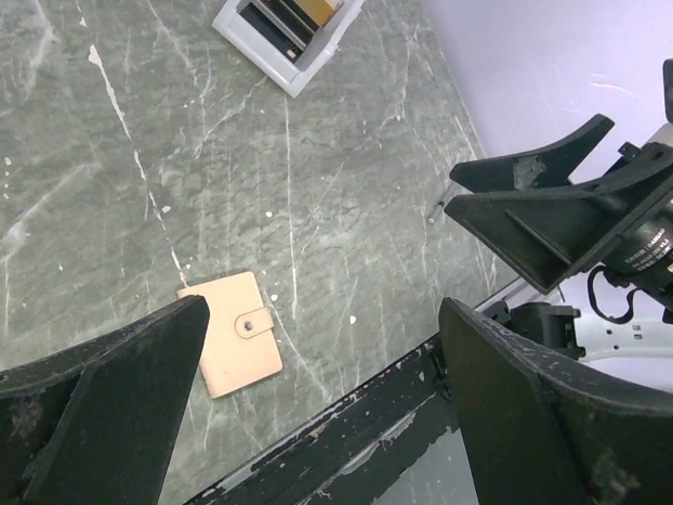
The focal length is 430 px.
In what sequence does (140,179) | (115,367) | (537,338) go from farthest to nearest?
(537,338), (140,179), (115,367)

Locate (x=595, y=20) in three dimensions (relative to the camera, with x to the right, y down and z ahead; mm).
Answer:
(399, -357, 643)

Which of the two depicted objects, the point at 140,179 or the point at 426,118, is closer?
the point at 140,179

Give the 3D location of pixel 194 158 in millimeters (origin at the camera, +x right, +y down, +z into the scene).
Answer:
(-150, -99, 446)

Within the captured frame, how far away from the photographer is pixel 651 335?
0.47 m

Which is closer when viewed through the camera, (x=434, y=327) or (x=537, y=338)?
(x=537, y=338)

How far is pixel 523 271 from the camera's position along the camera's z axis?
0.842 ft

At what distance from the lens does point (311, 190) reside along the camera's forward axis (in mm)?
527

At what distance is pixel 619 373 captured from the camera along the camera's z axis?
2.526 feet

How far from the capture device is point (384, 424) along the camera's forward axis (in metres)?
0.50

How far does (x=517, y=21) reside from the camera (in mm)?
726

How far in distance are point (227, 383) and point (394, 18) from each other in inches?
25.59

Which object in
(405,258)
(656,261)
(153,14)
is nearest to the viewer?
(656,261)

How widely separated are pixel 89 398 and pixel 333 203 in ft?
1.55

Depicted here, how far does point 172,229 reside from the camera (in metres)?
0.41

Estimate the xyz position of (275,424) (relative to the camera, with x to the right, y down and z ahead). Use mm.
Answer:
(-62, 173, 426)

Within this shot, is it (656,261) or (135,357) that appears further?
(656,261)

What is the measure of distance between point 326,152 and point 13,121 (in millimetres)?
329

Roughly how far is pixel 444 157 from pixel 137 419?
0.68 meters

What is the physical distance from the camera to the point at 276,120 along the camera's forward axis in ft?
1.71

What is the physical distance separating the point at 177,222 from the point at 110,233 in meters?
0.06

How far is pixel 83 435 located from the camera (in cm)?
8.0

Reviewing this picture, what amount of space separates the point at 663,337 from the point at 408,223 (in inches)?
13.04
